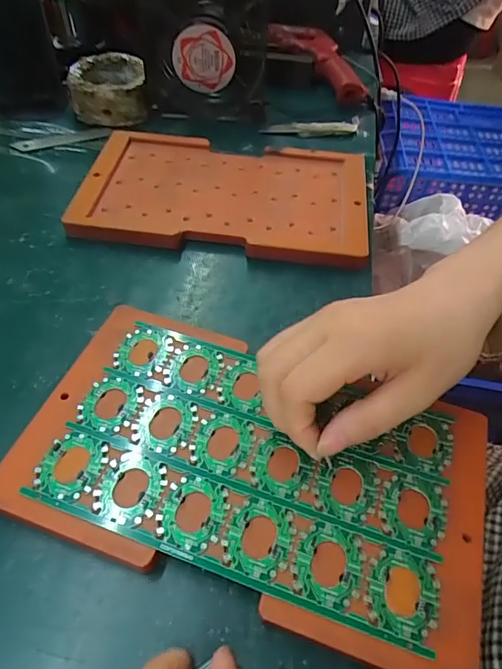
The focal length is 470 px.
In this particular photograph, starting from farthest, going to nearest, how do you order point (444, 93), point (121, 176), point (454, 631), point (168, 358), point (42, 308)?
point (444, 93)
point (121, 176)
point (42, 308)
point (168, 358)
point (454, 631)

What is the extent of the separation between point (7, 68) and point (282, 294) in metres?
0.37

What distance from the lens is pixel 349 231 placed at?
37.3cm

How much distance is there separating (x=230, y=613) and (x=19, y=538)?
110 mm

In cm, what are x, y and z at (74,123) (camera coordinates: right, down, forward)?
(-18.1, -21.6, 48.1)

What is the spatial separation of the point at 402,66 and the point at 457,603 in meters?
1.37

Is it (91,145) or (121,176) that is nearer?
(121,176)

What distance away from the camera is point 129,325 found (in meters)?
0.30

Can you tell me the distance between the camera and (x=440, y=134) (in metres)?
1.17

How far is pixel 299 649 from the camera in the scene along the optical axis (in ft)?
0.68

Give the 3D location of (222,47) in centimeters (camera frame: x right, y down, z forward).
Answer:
(-2.7, -26.9, 43.8)

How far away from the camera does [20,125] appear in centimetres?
46.8

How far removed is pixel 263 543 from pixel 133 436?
3.46 inches

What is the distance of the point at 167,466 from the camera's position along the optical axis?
9.63 inches

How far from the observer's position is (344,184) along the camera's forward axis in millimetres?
412

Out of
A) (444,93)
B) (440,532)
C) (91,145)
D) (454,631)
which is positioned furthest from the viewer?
(444,93)

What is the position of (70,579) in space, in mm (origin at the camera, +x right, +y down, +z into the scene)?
(-85, 116, 222)

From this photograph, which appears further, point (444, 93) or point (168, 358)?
point (444, 93)

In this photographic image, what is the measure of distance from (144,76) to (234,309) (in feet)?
0.93

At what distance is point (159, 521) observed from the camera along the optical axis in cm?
22.7

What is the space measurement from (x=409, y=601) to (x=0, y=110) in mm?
541

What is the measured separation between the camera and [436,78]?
1.30 m

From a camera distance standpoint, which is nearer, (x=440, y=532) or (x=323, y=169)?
(x=440, y=532)
